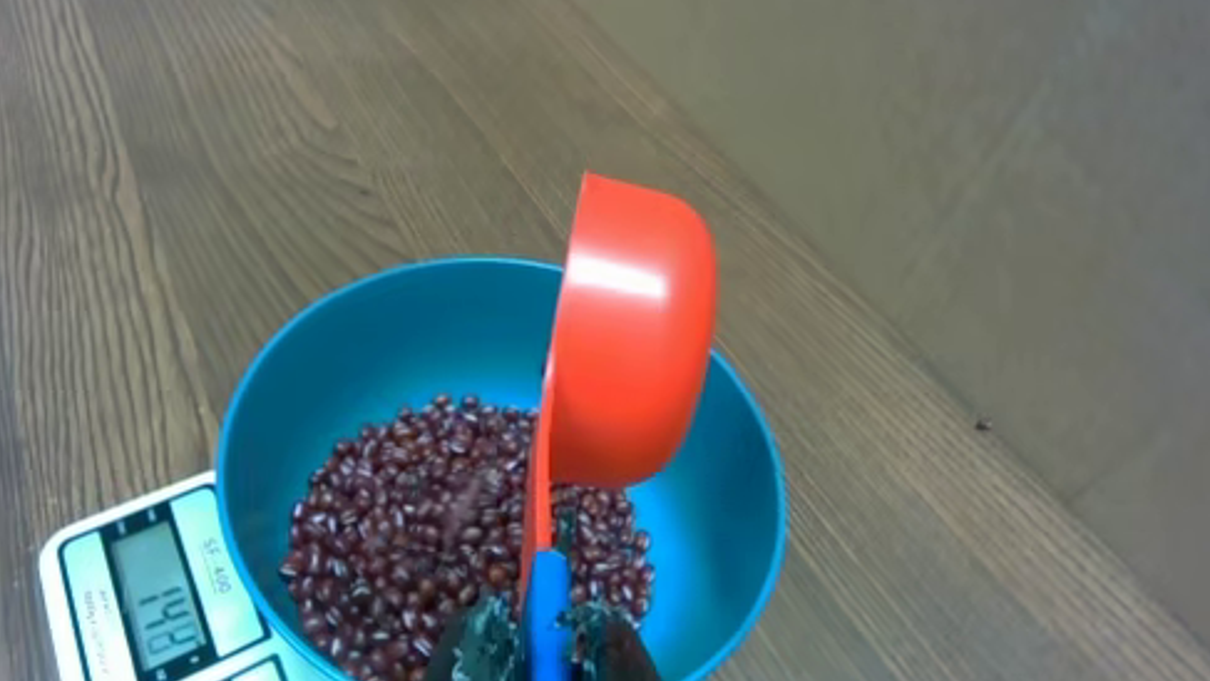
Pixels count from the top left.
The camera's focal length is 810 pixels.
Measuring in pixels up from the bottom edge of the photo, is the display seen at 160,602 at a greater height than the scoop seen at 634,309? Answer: No.
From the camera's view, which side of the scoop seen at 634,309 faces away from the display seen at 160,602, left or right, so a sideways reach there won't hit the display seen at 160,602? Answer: Right.
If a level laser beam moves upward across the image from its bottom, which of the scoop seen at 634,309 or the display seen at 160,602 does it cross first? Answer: The display.
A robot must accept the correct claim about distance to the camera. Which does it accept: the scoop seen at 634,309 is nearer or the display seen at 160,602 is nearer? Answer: The scoop is nearer.
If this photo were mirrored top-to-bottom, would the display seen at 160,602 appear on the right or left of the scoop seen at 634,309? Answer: Left.
